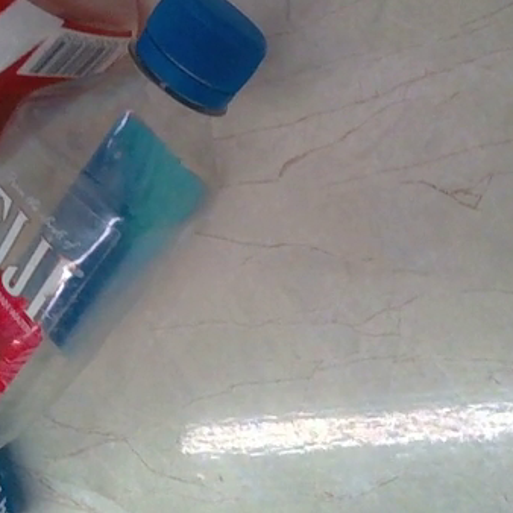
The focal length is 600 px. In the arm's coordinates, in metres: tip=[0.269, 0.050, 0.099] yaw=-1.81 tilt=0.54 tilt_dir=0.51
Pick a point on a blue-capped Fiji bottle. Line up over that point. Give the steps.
Blue-capped Fiji bottle: at (67, 252)
Spot straight below the gripper: (378, 276)
Error right in the picture ≈ -0.069 m
Error up in the picture ≈ 0.013 m
Picture right, in the arm's axes = (cos(yaw), sin(yaw)) = (cos(-1.81), sin(-1.81)) = (-0.237, -0.972)
Picture up, in the arm's axes = (-sin(yaw), cos(yaw)) = (0.972, -0.237)
Move = error right × picture right + error up × picture up = -0.069 × (-0.237, -0.972) + 0.013 × (0.972, -0.237) = (0.029, 0.064) m
Goal = tip + move = (0.269, 0.050) + (0.029, 0.064) = (0.298, 0.114) m
Length of the move = √(0.029² + 0.064²) = 0.070 m
Already lined up (within 0.02 m)? 0.070 ≥ 0.02, so no
